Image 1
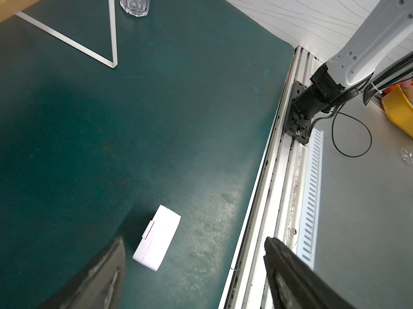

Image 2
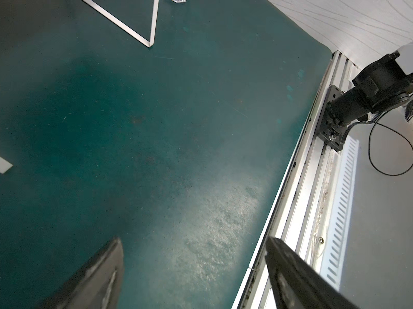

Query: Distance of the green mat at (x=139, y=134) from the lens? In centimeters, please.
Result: 25.8
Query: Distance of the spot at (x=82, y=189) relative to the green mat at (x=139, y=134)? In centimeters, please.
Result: 10.1
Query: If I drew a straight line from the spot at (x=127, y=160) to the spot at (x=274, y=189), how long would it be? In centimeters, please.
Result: 24.7
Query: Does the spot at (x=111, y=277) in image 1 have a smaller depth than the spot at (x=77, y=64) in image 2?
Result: yes
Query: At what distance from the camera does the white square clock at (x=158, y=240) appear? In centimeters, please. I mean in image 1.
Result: 19.6
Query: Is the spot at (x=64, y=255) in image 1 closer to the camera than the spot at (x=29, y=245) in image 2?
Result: no
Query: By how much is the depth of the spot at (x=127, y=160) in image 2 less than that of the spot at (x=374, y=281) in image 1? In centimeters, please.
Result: 12.9
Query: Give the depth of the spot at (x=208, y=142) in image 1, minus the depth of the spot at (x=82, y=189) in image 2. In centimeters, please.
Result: 13.2
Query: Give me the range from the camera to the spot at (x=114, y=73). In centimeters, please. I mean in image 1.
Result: 31.6
